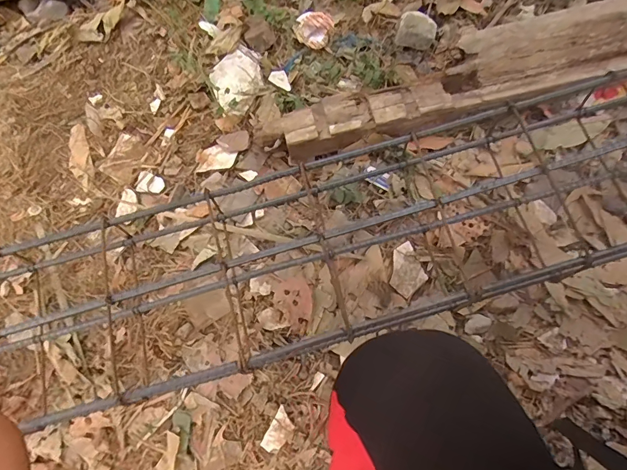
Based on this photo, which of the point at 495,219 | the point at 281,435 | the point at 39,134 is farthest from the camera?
the point at 39,134

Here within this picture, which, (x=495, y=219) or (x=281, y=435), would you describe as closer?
(x=281, y=435)

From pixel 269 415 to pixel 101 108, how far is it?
639 millimetres

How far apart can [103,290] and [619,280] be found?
846 millimetres

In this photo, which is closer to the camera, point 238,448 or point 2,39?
point 238,448

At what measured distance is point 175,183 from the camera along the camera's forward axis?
727 millimetres

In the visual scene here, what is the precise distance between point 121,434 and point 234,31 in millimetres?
715

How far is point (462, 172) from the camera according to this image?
722 millimetres

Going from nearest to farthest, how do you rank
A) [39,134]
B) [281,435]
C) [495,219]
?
[281,435], [495,219], [39,134]

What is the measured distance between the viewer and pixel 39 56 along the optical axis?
31.11 inches

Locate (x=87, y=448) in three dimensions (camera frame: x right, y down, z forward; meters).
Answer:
(-0.340, 0.321, 0.607)

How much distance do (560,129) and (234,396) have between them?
28.56 inches

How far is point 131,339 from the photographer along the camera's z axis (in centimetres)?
65.1

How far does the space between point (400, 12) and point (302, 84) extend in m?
0.233

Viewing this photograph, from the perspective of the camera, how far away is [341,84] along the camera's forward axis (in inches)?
30.62

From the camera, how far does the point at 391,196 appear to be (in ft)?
2.360

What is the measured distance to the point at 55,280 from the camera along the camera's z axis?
685mm

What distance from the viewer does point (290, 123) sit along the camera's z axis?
68.4 centimetres

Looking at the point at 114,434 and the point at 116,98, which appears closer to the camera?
the point at 114,434

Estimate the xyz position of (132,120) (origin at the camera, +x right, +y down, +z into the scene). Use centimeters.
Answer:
(-34.5, -21.8, 76.3)

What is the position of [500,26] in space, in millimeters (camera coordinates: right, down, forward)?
(348, -389, 747)

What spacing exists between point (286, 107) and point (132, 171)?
309 millimetres

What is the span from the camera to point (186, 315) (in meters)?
0.658
